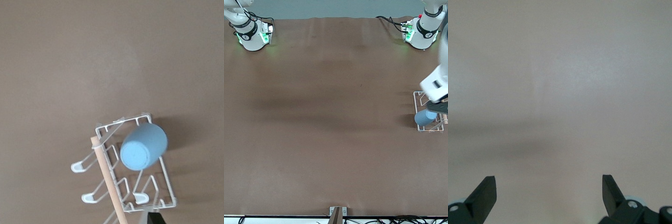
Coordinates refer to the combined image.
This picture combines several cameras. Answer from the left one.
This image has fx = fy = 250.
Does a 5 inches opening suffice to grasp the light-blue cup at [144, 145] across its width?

Yes.

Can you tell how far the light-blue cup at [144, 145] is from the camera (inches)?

16.3 inches.

